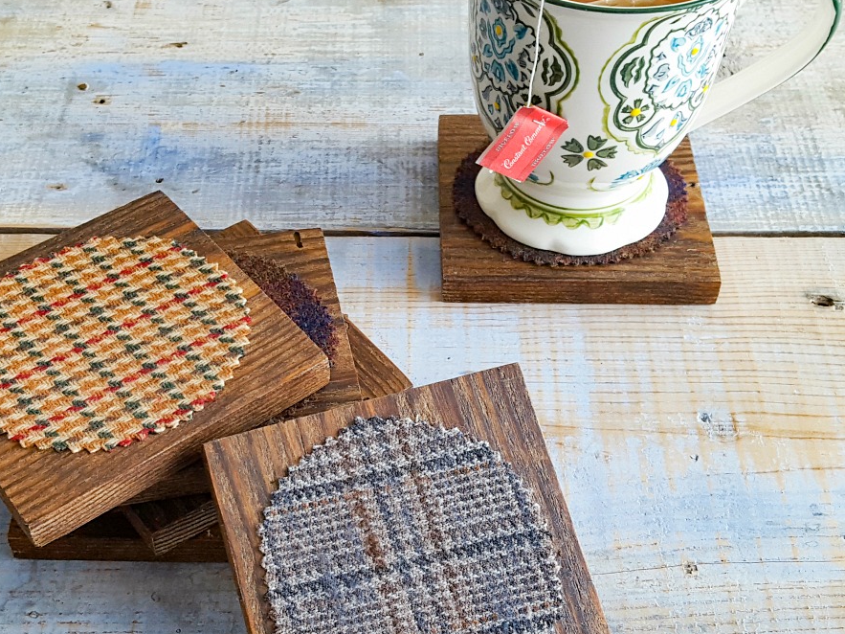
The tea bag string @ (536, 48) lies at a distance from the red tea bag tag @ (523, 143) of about 3.2 cm.
